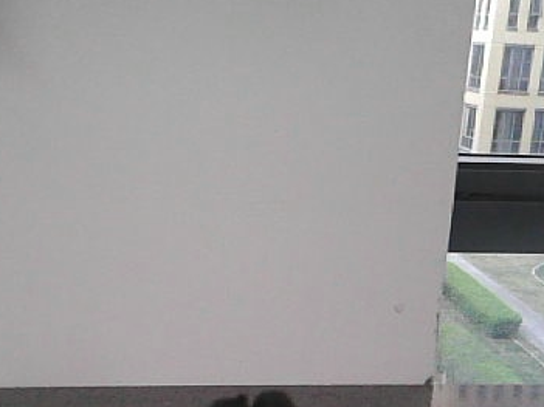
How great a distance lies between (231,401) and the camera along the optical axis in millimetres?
111

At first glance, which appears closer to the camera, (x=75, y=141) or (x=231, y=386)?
(x=75, y=141)

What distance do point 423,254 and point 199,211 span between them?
0.180 meters

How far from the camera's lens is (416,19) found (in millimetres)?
559

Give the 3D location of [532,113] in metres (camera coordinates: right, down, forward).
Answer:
(0.374, -0.128, 1.113)

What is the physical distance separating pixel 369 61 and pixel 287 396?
0.263m

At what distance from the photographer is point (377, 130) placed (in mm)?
576

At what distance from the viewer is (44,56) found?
21.46 inches

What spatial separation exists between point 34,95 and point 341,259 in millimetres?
260

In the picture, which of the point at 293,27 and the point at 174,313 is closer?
the point at 293,27

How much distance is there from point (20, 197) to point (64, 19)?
0.133 metres

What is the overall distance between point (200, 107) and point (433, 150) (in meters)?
0.178

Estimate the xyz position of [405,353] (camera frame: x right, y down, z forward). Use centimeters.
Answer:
(10.9, 12.3, 61.6)

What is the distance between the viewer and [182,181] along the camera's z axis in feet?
1.901

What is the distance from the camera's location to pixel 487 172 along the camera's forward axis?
922 millimetres

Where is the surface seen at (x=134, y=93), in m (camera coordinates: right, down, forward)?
(-0.101, -0.080, 0.560)

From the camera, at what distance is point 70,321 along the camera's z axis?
0.590 meters

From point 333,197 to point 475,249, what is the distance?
41.1cm

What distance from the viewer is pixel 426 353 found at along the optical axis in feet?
2.028

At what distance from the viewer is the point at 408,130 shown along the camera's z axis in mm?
577

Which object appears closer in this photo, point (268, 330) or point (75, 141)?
point (75, 141)
